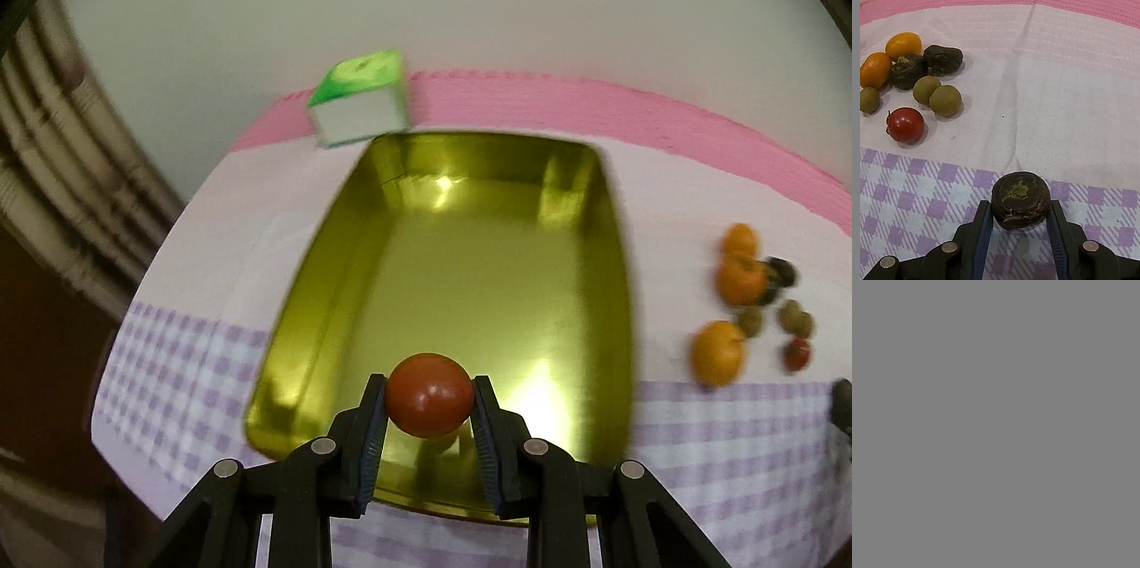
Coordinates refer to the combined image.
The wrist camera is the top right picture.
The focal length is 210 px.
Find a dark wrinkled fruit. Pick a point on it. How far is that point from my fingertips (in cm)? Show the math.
Where the fingertips would meet: pixel (1021, 212), depth ≈ 12.9 cm
Dark wrinkled fruit: pixel (1021, 199), depth ≈ 10.9 cm
Ahead = object depth - fingertip depth = 10.9 - 12.9 = -2.0 cm
Right of the fingertips ≈ 0.0 cm
Down from the fingertips ≈ -1.3 cm
Total distance = sqrt(ahead^2 + right^2 + down^2) = sqrt((-2.0)^2 + 0.0^2 + (-1.3)^2) = 2.4 cm
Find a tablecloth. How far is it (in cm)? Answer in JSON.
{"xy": [1088, 113], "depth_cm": 16.1}
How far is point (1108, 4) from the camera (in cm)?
25.9
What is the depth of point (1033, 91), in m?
0.17
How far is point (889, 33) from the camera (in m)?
0.23
